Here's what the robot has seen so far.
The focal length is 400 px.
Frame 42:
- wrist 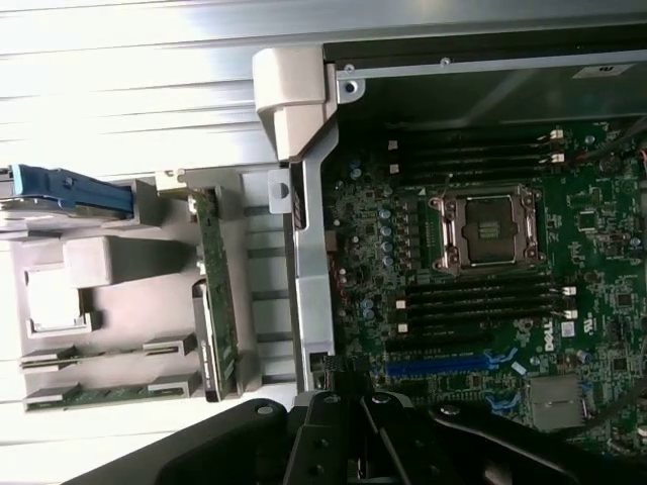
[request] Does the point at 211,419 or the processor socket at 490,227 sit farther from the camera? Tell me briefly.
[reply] The processor socket at 490,227 is deeper.
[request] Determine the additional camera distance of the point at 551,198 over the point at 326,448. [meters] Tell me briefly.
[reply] The gap is 0.276m.
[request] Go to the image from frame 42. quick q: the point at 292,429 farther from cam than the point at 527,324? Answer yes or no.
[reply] no
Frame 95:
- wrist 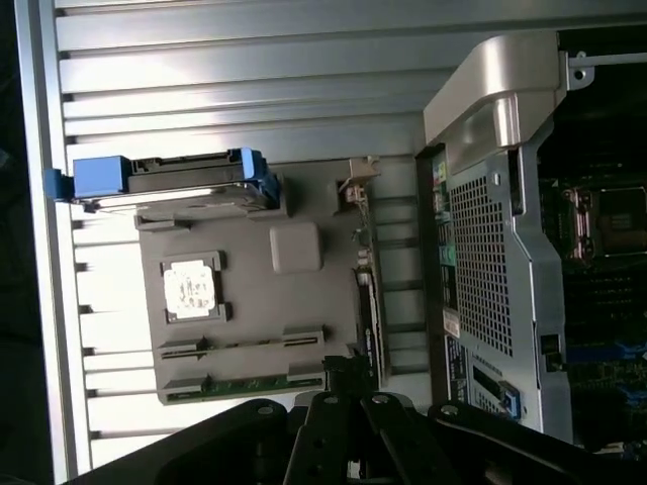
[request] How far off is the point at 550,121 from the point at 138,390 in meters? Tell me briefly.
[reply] ~0.395m
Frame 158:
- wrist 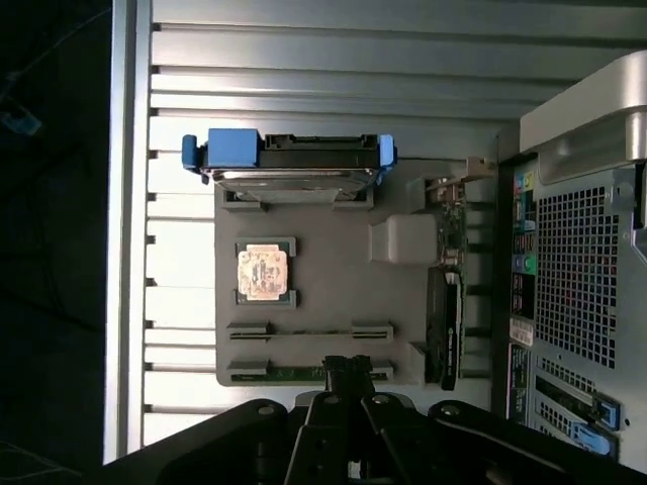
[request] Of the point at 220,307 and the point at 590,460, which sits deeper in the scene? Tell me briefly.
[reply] The point at 220,307 lies farther out.
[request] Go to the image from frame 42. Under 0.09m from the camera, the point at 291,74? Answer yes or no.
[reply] no
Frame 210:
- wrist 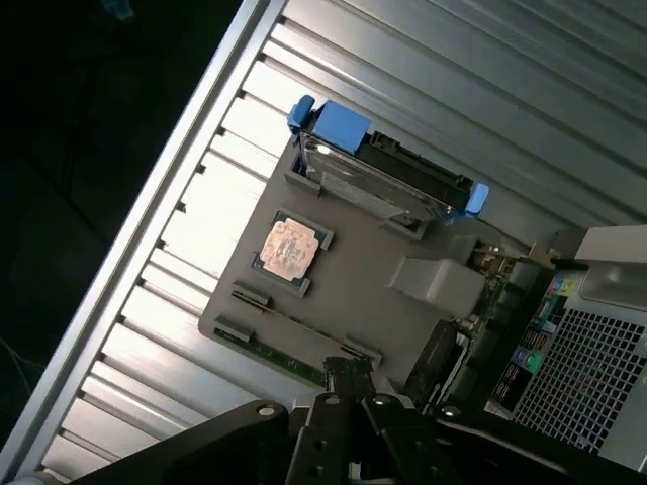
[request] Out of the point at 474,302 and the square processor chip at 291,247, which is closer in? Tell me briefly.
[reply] The point at 474,302 is the nearer one.
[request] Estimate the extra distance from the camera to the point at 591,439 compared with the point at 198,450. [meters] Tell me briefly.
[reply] Close to 0.162m.
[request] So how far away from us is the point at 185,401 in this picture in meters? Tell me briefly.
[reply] About 0.373m.
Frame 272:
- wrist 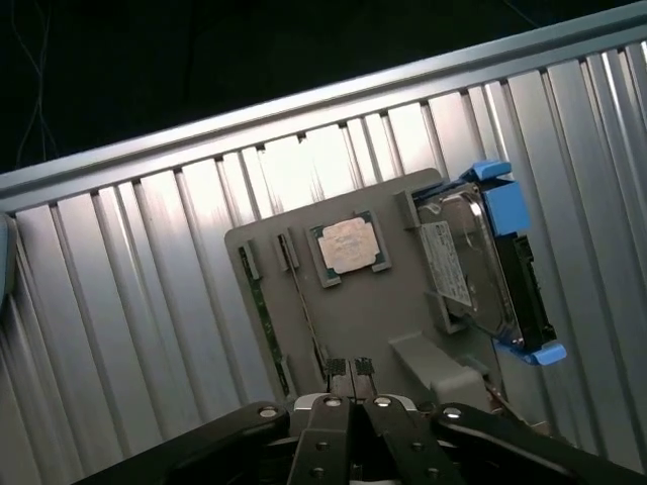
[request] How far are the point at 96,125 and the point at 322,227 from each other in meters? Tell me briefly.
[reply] Somewhere around 1.107m.
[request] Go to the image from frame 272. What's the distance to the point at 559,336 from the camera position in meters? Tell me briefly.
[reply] About 0.381m from the camera.
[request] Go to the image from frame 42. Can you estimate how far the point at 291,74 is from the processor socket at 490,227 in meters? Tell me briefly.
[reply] Straight line: 0.235m.
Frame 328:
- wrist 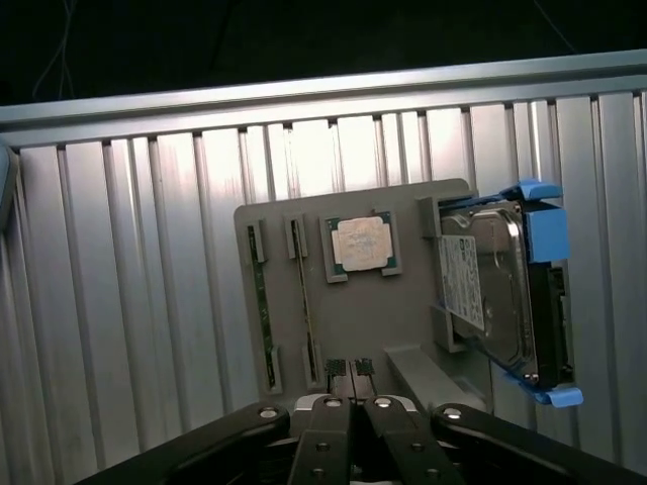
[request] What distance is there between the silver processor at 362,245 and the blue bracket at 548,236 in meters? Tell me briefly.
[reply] About 0.157m apart.
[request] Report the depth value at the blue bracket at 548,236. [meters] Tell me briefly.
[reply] Its depth is about 0.198m.
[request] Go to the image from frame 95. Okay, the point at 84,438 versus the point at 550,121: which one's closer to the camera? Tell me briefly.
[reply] The point at 550,121 sits closer.
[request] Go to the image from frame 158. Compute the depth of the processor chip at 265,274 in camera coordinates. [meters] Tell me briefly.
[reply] 0.349m, roughly.
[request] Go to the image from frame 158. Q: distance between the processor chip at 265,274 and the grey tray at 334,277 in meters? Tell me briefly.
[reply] Best guess: 0.063m.
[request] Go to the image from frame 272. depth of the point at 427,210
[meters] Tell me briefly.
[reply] It's 0.308m away.
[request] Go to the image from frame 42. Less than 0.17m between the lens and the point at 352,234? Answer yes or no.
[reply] no
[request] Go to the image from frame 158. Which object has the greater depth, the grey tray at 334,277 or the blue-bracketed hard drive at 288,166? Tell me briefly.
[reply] The grey tray is deeper.
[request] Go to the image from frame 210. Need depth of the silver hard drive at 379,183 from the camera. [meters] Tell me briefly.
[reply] I'd say 0.230m.
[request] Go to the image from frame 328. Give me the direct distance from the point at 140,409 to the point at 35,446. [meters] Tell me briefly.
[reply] Roughly 0.102m.
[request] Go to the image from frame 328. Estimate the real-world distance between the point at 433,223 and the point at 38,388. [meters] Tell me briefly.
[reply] About 0.373m.
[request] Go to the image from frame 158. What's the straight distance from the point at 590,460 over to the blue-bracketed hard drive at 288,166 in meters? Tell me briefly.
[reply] Roughly 0.179m in a straight line.
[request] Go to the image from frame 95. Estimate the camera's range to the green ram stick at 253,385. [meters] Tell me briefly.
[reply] Maybe 0.352m.
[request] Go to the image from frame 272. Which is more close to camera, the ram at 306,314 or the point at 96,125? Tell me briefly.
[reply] the ram at 306,314
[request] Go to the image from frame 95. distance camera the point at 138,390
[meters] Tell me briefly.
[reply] Roughly 0.373m from the viewpoint.
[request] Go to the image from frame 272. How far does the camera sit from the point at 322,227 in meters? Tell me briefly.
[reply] It's about 0.352m away.
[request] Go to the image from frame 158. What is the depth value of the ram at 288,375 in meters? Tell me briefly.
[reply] The ram at 288,375 sits about 0.351m away.
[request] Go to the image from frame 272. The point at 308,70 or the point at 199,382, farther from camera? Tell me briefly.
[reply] The point at 308,70 is further away.
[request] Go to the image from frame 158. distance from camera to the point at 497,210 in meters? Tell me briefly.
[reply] 0.360m from the camera.
